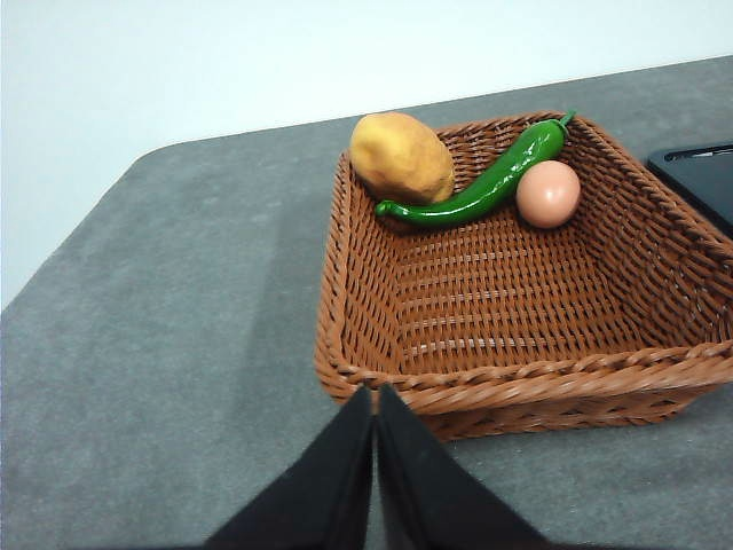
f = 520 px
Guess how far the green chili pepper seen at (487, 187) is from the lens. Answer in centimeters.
38.7
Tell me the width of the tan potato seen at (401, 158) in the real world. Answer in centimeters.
7.9
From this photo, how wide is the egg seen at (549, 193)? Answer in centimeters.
4.3
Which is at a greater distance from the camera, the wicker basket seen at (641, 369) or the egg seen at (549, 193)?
egg
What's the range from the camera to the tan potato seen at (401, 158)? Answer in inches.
14.0
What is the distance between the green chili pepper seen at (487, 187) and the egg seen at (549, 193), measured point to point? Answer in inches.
2.0
